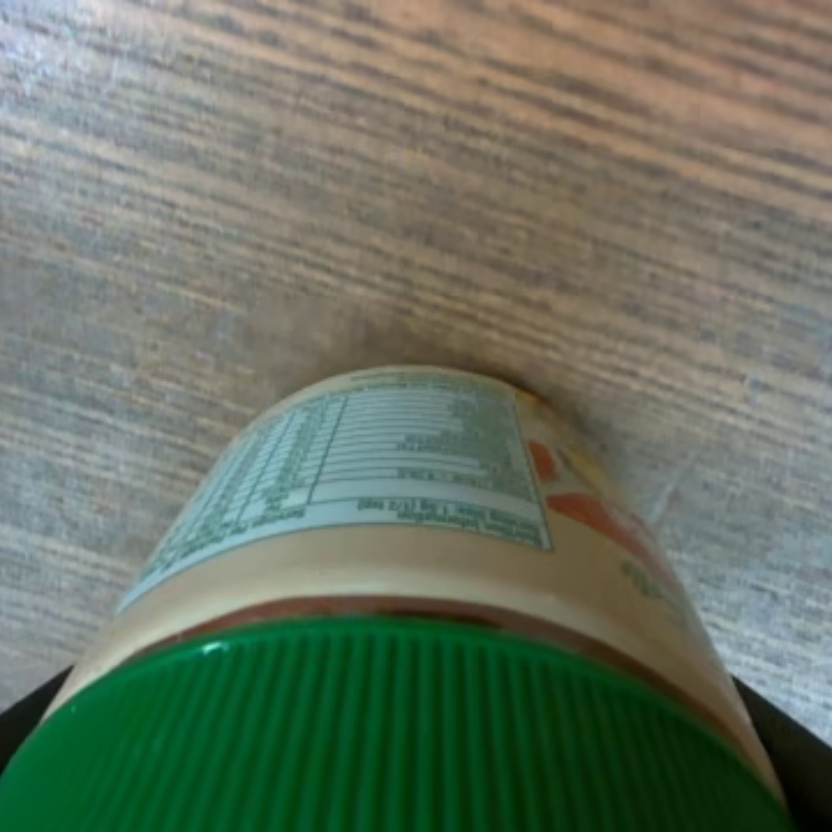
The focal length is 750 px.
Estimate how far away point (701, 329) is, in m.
0.103
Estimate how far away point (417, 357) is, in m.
0.108
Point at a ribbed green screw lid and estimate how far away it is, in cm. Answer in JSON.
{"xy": [315, 724], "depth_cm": 5.3}
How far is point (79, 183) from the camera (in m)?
0.104
